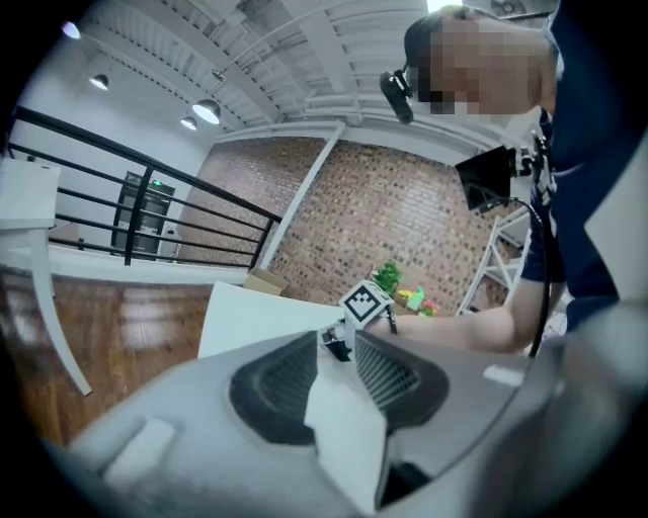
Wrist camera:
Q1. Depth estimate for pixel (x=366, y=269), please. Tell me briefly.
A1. By my estimate, pixel (x=366, y=269) is 151 cm from the camera.

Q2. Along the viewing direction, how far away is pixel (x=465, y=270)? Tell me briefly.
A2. The distance between the lens and pixel (x=465, y=270) is 114 cm.

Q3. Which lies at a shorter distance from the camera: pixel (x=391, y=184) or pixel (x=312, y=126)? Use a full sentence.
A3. The nearer to the camera, of pixel (x=391, y=184) and pixel (x=312, y=126), is pixel (x=391, y=184).

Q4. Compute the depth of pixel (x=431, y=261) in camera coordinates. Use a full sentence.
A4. From where the picture was taken, pixel (x=431, y=261) is about 128 cm away.

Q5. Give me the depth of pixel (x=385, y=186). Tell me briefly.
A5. The image puts pixel (x=385, y=186) at a depth of 152 cm.

